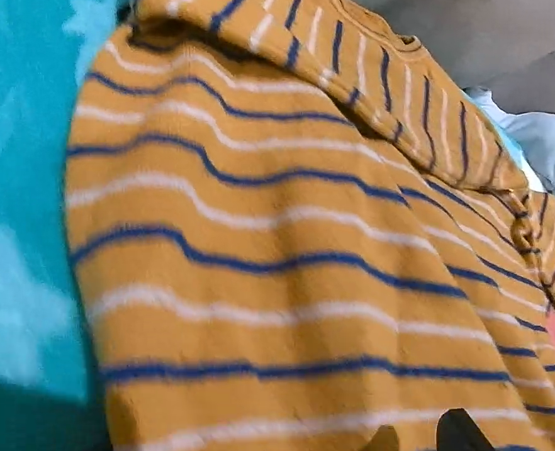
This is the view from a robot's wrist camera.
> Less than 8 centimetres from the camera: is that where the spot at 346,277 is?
no
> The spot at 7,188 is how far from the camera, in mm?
Approximately 114 millimetres.
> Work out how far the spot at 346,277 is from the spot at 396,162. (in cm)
I'd say 11.9 centimetres.
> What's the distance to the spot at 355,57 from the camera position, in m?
Somewhere near 0.260 metres.
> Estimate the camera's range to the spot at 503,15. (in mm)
Maybe 378 millimetres.
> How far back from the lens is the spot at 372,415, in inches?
Close to 4.5 inches.
